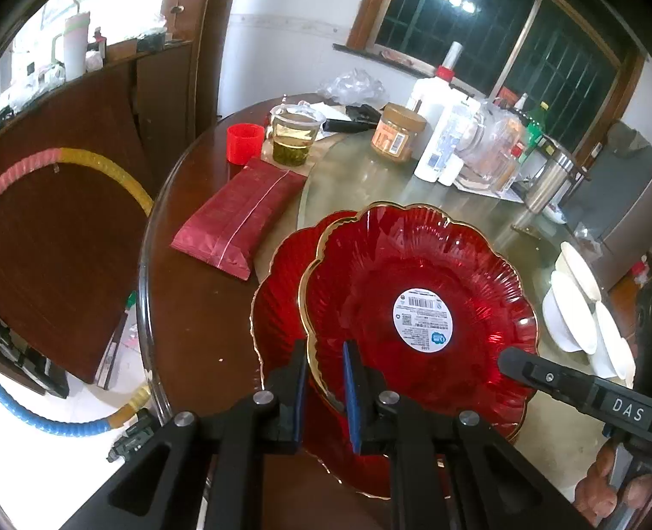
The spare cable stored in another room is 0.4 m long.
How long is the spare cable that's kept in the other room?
The spare cable is 0.4 m long.
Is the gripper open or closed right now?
The gripper is open, with a wide gap between its two jaws.
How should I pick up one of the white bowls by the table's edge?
Grip it gently by the rim and lift it slowly so it doesn't knock the other bowls beside it.
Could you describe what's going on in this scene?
A dark gripper reaches toward red scalloped dishes with gold rims on a round table. Around them are a red packet, a red cup, white bowls, and a cluster of jars and bottles near a window. A hand is partly visible at the lower right.
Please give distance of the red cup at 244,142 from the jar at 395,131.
8.6 inches.
